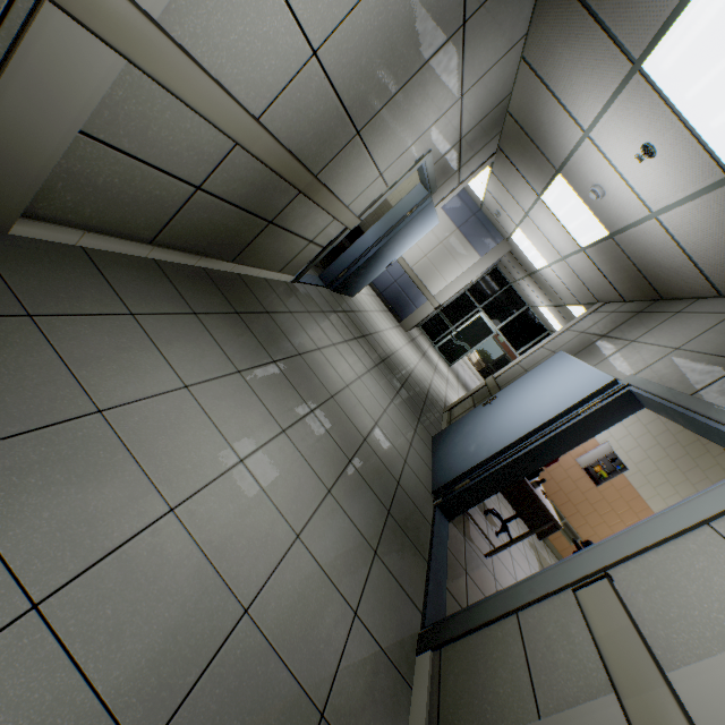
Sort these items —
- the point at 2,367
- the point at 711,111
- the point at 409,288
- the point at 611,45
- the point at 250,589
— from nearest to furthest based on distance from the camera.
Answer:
1. the point at 2,367
2. the point at 250,589
3. the point at 711,111
4. the point at 611,45
5. the point at 409,288

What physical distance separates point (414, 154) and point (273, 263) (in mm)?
1879

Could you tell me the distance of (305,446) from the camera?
2510 millimetres

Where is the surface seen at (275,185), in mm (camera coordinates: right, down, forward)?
(-651, -1332, 2723)

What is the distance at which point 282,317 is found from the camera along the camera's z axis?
363cm

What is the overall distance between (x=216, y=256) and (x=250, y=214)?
47cm

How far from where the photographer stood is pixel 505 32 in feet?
9.87

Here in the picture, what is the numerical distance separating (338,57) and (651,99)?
225cm

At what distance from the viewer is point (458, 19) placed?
8.18ft

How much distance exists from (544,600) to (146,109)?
303 cm

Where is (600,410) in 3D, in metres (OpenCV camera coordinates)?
(2.09, 0.42, 3.17)

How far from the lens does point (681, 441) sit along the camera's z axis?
6062 mm

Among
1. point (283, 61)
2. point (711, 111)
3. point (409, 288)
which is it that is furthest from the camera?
point (409, 288)

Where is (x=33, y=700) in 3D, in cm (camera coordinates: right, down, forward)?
(-80, 83, 89)

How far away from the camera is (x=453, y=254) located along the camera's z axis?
9164 millimetres

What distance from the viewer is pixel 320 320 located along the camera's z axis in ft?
14.9

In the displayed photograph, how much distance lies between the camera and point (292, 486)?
214cm

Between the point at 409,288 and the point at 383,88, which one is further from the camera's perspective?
the point at 409,288

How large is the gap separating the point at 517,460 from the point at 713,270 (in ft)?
7.95

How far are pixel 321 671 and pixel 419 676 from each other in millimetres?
710

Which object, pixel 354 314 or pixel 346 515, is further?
pixel 354 314

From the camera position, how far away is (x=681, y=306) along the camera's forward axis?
12.7 feet

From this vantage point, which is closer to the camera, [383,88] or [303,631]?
[303,631]
